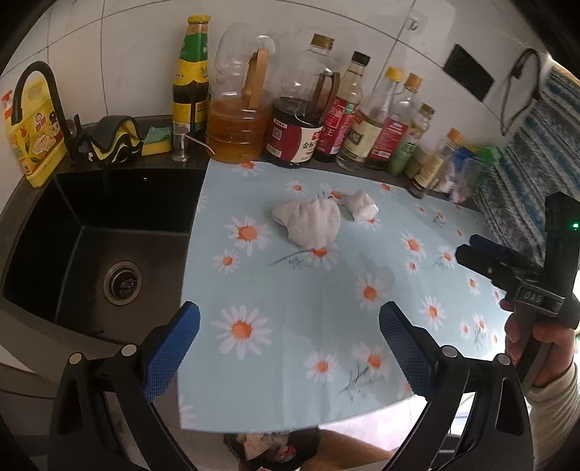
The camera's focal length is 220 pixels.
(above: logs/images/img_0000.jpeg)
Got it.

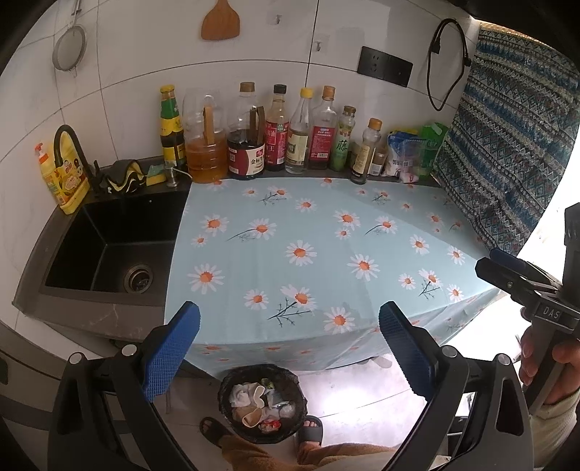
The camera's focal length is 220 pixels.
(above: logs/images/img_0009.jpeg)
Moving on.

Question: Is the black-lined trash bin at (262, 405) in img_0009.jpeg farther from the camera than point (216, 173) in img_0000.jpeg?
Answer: yes

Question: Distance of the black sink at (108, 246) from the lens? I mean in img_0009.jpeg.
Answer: approximately 59.5 centimeters

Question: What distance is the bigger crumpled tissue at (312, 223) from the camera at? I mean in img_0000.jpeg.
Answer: approximately 28.5 centimeters

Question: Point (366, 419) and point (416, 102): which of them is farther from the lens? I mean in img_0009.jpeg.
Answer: point (366, 419)

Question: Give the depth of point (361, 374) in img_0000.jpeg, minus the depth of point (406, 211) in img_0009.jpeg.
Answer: -33.9 centimeters

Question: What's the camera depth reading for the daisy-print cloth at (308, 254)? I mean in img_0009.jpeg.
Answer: approximately 44.2 centimeters

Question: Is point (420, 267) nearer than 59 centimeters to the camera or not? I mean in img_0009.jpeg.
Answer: yes

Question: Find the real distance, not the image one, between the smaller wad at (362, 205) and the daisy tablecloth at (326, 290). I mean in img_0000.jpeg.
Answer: approximately 15.8 centimeters

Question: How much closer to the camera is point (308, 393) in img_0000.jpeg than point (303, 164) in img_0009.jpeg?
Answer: 38.7 centimeters

